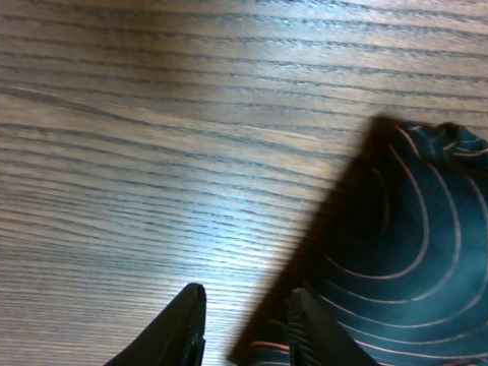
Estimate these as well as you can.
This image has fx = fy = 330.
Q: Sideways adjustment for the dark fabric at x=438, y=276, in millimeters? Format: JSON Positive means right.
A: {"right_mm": 86}
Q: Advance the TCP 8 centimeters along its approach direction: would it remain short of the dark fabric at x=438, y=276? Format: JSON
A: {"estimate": false}
